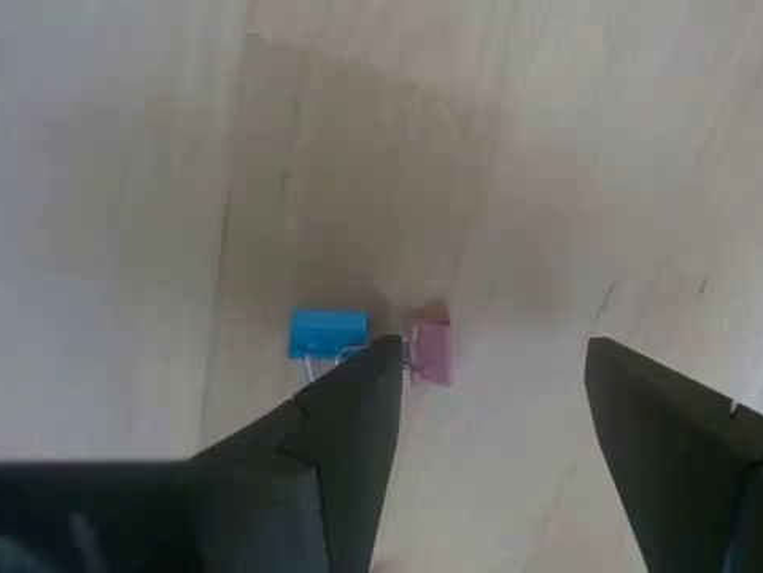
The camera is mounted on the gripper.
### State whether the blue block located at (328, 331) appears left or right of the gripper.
left

